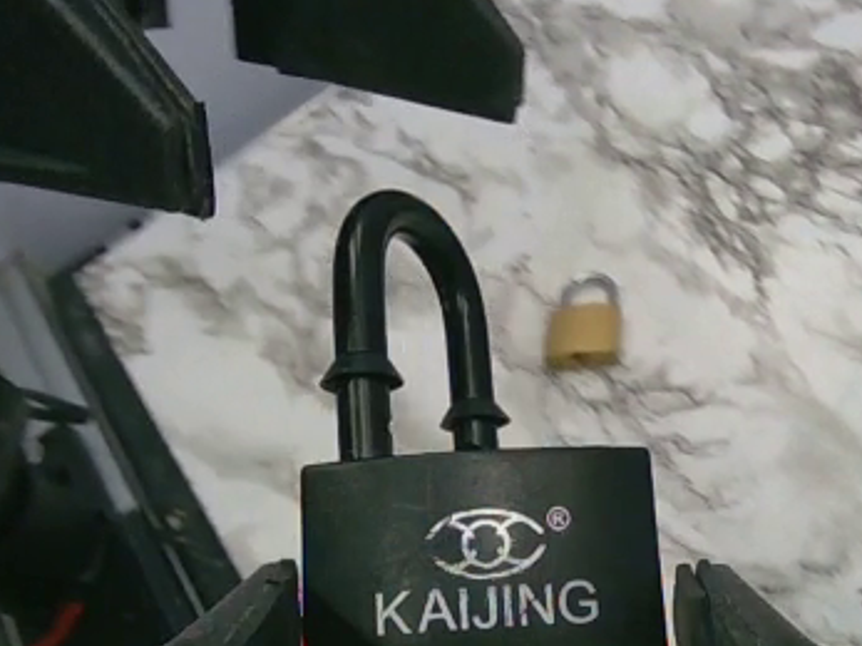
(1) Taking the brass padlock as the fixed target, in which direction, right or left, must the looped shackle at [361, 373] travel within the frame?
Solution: right
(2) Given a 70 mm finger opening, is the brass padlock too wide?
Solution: no
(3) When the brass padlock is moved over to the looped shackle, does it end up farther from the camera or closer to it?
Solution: closer
